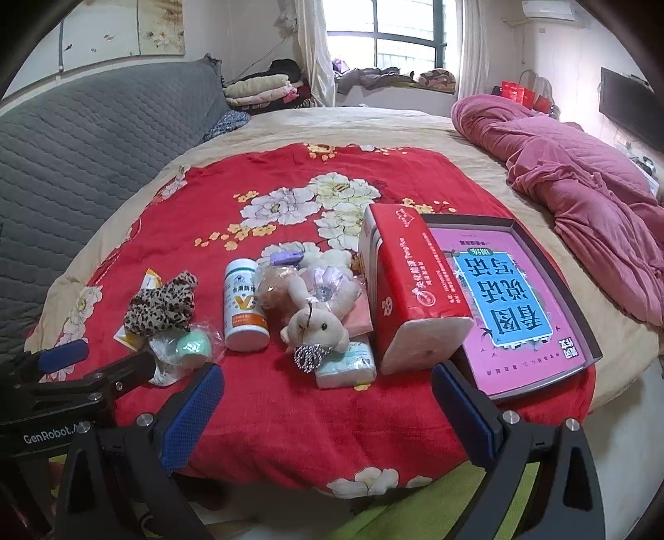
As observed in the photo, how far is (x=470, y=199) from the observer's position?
484 mm

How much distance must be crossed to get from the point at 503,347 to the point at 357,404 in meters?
0.18

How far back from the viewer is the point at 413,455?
0.19m

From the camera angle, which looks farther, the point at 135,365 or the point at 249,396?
the point at 249,396

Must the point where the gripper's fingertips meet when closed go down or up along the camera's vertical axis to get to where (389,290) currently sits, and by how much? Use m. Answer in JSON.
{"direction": "up", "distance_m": 0.037}

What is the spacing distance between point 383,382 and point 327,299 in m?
0.09

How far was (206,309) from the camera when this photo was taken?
301 millimetres

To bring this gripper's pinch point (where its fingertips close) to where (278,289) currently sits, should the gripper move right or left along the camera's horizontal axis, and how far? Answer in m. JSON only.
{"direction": "left", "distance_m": 0.053}

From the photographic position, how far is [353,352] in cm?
22.6

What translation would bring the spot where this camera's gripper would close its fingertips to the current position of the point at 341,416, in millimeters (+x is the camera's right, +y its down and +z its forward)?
(9, 75, 78)

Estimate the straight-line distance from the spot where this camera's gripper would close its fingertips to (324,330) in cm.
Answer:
7.9

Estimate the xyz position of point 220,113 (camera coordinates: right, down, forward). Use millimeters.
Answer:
(-745, -1204, 1310)

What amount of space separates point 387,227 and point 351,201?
0.24 metres

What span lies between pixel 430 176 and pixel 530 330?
1.489 ft

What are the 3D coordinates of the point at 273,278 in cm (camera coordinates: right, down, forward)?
(-5.8, -1.3, 26.1)

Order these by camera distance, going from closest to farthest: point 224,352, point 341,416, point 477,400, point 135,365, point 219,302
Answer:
1. point 477,400
2. point 135,365
3. point 341,416
4. point 224,352
5. point 219,302

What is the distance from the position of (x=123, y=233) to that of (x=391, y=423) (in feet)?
2.27

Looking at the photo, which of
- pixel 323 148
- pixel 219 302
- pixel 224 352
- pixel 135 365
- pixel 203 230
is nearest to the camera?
pixel 135 365

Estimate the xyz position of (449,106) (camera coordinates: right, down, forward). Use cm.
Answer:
(144.1, -221.2, 222.1)

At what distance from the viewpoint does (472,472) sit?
0.17 metres

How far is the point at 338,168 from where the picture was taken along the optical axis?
22.95 inches

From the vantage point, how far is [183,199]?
54.9 centimetres

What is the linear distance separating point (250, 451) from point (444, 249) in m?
0.37

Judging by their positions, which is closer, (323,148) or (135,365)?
(135,365)

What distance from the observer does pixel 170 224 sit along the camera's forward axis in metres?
0.47

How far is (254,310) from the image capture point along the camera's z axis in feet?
0.86

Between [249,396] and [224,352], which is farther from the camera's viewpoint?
[224,352]
